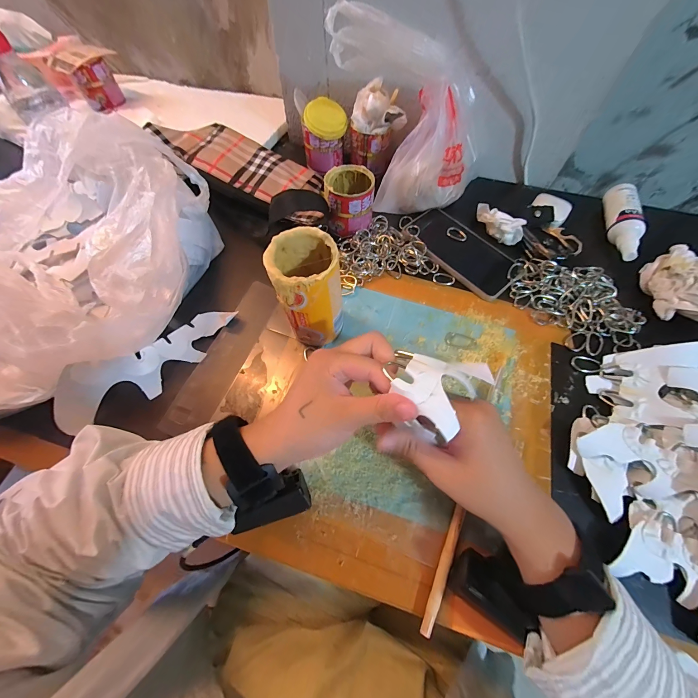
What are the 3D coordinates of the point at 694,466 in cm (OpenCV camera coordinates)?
(31.7, 10.8, 27.5)

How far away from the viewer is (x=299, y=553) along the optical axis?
269mm

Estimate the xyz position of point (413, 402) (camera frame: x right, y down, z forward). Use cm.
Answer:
(4.3, 3.6, 19.9)

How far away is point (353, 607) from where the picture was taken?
0.352 metres

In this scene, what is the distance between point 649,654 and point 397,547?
167 millimetres

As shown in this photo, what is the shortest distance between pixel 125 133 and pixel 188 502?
1.501ft

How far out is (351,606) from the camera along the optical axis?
0.351 meters

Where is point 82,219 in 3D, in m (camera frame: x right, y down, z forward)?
(-0.363, -0.176, 0.408)

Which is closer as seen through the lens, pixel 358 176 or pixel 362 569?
pixel 362 569

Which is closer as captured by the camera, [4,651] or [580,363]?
[4,651]

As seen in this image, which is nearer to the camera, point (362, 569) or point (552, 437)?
point (362, 569)

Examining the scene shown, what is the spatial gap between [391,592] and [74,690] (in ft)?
0.712

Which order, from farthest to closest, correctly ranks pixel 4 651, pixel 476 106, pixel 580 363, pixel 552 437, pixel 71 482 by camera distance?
pixel 476 106, pixel 580 363, pixel 552 437, pixel 71 482, pixel 4 651

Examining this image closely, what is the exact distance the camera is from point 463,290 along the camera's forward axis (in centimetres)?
40.2

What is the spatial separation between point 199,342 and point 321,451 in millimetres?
233

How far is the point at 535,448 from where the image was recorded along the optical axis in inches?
12.21

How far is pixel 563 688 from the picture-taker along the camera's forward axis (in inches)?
7.17

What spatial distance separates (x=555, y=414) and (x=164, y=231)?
482 millimetres

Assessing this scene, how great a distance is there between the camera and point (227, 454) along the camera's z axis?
22.4cm

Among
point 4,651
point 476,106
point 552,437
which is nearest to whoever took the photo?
point 4,651

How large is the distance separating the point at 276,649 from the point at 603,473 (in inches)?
14.65

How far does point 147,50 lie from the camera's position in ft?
2.086

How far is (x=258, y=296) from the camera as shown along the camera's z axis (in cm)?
39.3
